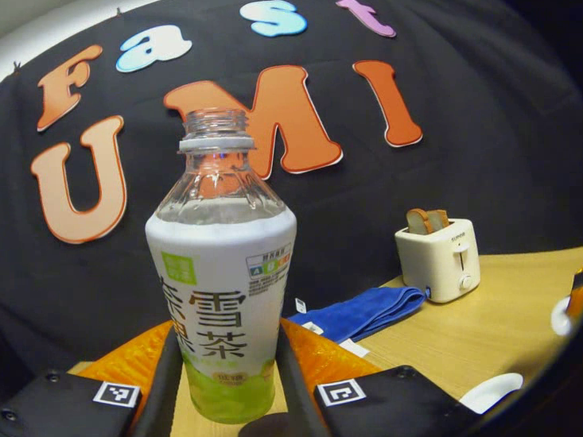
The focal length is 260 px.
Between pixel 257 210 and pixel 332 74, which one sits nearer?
pixel 257 210

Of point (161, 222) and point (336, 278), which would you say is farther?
point (336, 278)

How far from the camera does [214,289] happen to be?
77 mm

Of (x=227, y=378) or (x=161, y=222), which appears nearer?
(x=161, y=222)

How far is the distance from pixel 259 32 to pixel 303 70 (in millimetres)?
217

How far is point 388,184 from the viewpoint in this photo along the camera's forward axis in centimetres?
58.9

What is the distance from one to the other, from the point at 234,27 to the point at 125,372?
0.857 m

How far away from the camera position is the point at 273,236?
79mm

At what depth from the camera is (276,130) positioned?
0.514 metres

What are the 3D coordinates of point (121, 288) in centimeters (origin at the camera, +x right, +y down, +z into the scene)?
(-34.6, 17.5, 42.8)

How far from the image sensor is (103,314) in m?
0.412

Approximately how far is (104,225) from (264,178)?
359mm

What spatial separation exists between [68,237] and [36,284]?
0.614ft

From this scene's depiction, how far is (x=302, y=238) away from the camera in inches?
20.63

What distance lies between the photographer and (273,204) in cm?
8.7

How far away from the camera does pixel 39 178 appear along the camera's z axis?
393 mm

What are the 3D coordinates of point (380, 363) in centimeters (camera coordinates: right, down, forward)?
(14.9, 23.8, 30.5)
